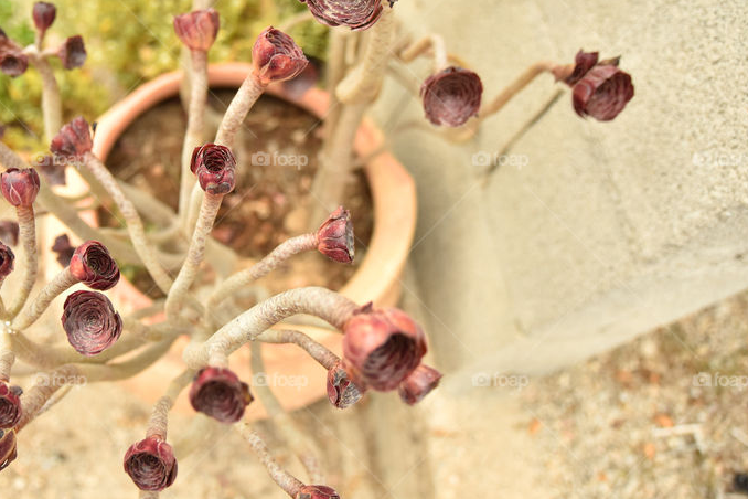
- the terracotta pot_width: 360 millimeters
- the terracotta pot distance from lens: 890 millimeters
